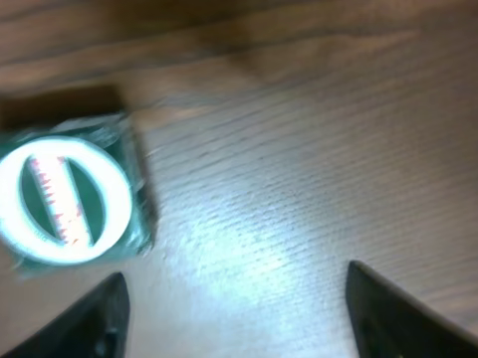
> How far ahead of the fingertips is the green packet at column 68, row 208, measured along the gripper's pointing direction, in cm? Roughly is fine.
4 cm along the approach axis.
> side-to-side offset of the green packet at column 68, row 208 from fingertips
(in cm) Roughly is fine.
Best guess: 6 cm to the left.
